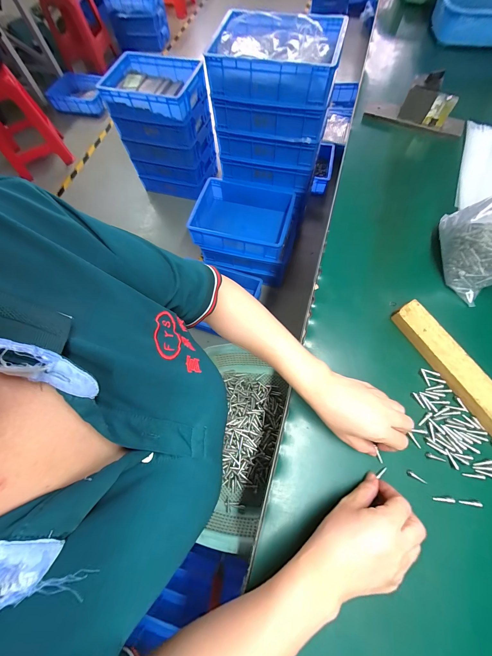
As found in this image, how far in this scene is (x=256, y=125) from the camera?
909mm

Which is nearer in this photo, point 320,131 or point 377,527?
point 377,527

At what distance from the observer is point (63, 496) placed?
0.487 ft

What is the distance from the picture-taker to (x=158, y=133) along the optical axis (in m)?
1.187

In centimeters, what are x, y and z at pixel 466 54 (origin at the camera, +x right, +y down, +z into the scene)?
(58.0, -72.0, 66.6)

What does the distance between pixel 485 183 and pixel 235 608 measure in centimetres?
92.6

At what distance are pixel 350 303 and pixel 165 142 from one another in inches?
50.96

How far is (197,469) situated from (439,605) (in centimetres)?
32.3

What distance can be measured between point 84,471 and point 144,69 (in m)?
1.697

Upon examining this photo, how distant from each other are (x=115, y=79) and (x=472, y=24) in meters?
1.324

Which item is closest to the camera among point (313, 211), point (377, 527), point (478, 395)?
point (377, 527)

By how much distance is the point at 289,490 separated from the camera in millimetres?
322

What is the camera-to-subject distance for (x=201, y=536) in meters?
0.364

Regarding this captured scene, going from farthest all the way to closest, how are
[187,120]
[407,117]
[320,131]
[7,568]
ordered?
1. [187,120]
2. [320,131]
3. [407,117]
4. [7,568]

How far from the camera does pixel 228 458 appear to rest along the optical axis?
1.443ft

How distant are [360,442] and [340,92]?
2.267 metres

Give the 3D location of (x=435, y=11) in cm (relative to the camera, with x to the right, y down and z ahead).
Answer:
(52.8, -88.2, 70.3)

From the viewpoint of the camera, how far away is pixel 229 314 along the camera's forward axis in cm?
34.7

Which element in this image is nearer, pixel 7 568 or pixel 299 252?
pixel 7 568

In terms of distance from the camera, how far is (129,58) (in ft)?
3.733

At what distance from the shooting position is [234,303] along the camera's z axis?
1.143 ft

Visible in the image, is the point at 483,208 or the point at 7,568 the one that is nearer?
the point at 7,568

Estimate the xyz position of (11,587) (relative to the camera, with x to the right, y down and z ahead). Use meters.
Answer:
(-0.112, 0.124, 0.121)
